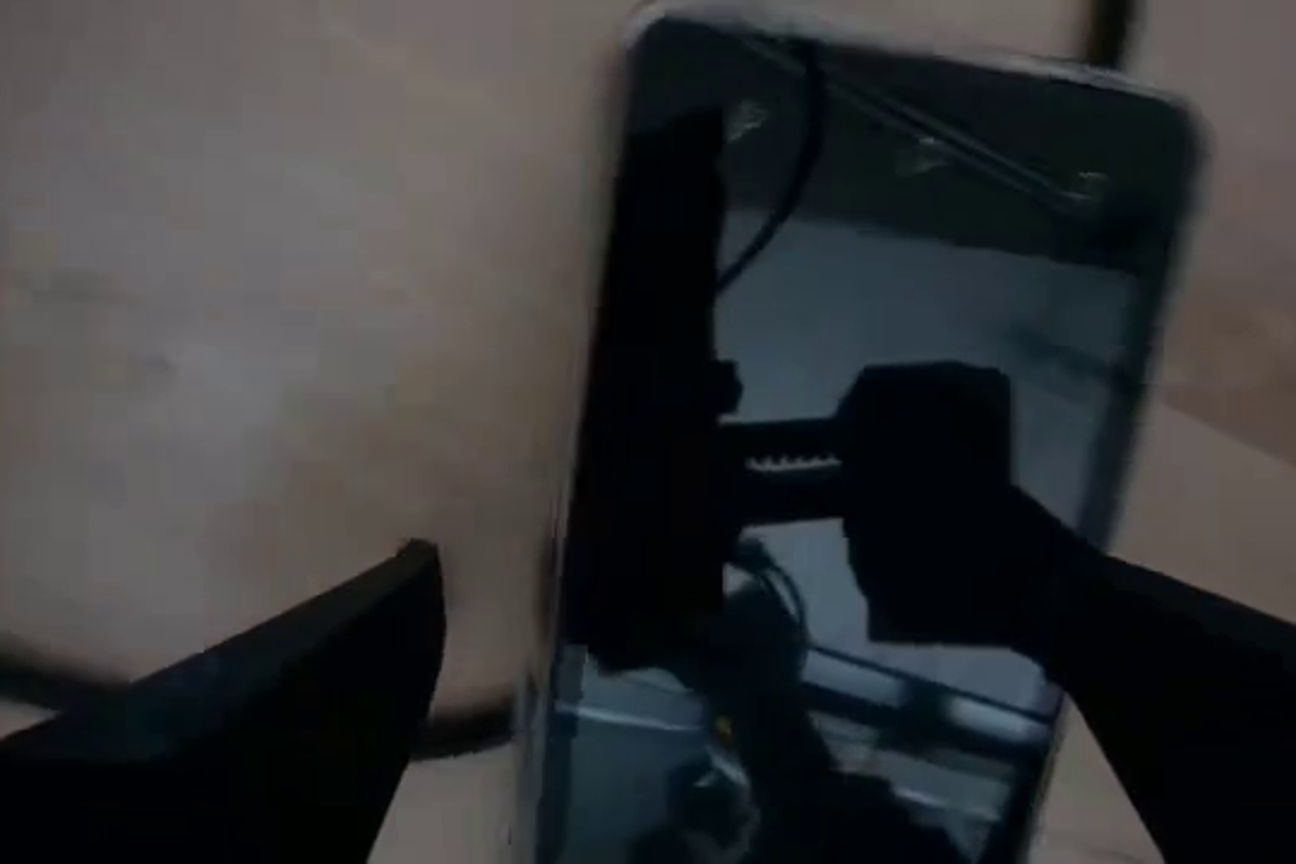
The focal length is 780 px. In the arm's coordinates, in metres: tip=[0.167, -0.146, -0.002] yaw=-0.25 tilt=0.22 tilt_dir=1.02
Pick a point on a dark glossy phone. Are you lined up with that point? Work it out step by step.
Dark glossy phone: at (860, 411)
Spot straight below the gripper: (743, 567)
Gap right in the picture ≈ 0.014 m
Gap up in the picture ≈ 0.022 m
Picture right, in the arm's axes = (cos(yaw), sin(yaw)) = (cos(-0.25), sin(-0.25)) = (0.969, -0.247)
Picture up, in the arm's axes = (-sin(yaw), cos(yaw)) = (0.247, 0.969)
Move = gap right × picture right + gap up × picture up = 0.014 × (0.969, -0.247) + 0.022 × (0.247, 0.969) = (0.019, 0.018) m
New position = tip + move = (0.167, -0.146) + (0.019, 0.018) = (0.186, -0.128) m
Length of the move = √(0.019² + 0.018²) = 0.026 m
Lined up (within 0.02 m)? 0.026 ≥ 0.02, so no
